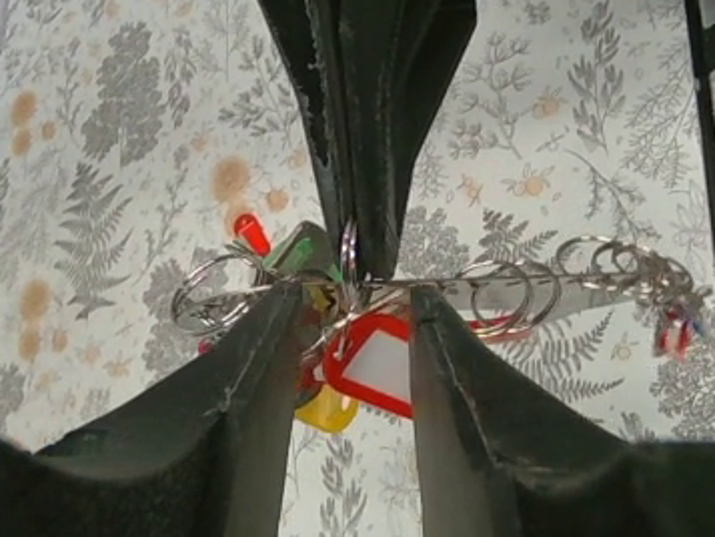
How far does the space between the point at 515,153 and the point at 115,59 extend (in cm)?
43.2

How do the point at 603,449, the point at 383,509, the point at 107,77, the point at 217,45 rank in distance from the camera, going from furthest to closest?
the point at 107,77, the point at 217,45, the point at 383,509, the point at 603,449

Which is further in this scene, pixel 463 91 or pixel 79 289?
pixel 79 289

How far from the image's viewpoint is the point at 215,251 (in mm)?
647

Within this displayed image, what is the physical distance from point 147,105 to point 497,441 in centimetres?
69.7

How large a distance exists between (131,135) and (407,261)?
31.9 cm

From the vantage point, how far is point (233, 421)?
84mm

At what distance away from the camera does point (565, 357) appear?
0.495 metres

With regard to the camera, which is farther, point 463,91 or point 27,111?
point 27,111

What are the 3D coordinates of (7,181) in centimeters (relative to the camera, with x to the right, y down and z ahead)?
(-36.0, -9.0, 79.5)

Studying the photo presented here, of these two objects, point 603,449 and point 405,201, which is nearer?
point 603,449

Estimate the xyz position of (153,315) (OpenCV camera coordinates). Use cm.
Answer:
(-17.2, 3.9, 66.4)

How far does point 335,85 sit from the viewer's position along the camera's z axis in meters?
0.155

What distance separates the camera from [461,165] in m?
0.556

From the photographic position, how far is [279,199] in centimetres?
62.5

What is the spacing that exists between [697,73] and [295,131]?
1.002ft

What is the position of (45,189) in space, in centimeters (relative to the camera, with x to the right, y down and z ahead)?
(-30.9, -7.9, 76.5)

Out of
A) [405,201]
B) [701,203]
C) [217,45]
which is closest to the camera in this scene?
[405,201]

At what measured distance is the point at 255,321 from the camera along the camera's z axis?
0.396 feet

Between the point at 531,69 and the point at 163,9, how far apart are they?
0.385m

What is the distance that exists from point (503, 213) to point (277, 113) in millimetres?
221

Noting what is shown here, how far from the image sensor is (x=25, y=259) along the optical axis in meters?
0.756

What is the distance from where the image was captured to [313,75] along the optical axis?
0.155m
